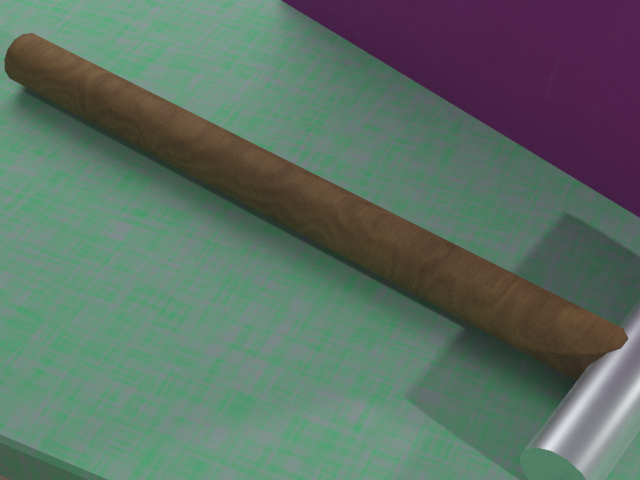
Pixel x=534, y=101 and pixel x=89, y=402: which is further from the camera?
A: pixel x=89, y=402
B: pixel x=534, y=101

B

Order pixel x=219, y=453 and pixel x=30, y=131 by distance to the camera: which is closest?
A: pixel x=30, y=131
B: pixel x=219, y=453

B

How much further away from here is pixel x=157, y=369 than pixel x=593, y=432?
A: 9.7 centimeters
B: 3.3 centimeters
C: 5.7 centimeters

C

Q: distance between pixel x=219, y=453 and pixel x=30, y=131?
A: 9.4 centimeters
B: 4.3 centimeters
C: 20.5 centimeters

C

How much distance lies between pixel x=593, y=432 and pixel x=44, y=210, point to point?
A: 54.5 centimeters
B: 25.3 centimeters

B

what depth is pixel x=44, y=210 at
A: 81.4 centimeters
B: 49.8 centimeters

B

